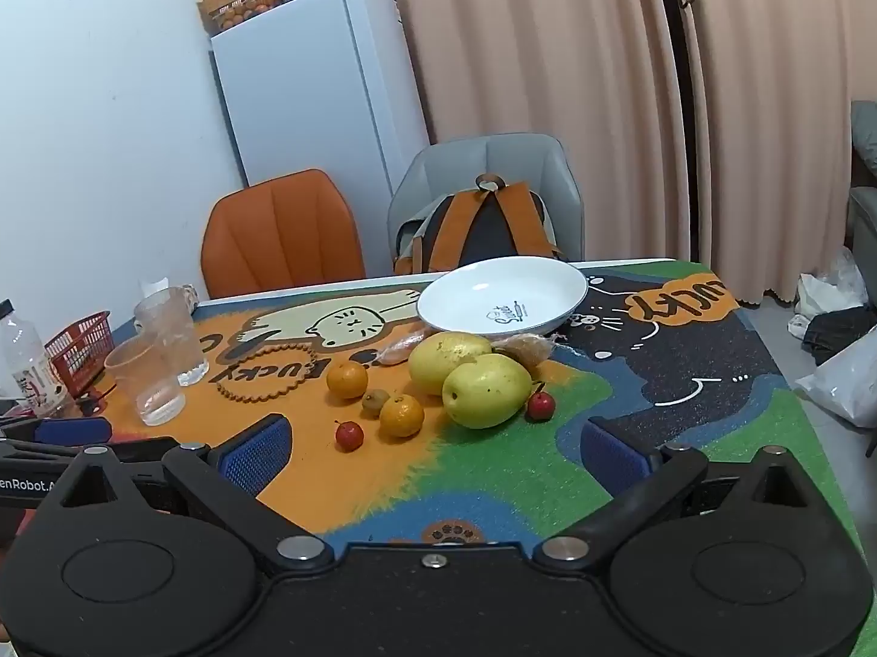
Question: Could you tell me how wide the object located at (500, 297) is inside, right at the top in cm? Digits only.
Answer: 19

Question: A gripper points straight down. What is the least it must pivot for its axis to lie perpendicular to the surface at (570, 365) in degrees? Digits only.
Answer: 0

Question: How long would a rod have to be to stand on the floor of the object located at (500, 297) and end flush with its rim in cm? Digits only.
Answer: 3

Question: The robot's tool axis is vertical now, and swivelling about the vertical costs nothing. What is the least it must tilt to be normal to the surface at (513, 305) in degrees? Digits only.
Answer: 3

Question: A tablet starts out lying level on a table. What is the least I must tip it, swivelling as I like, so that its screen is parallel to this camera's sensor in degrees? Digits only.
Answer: 61

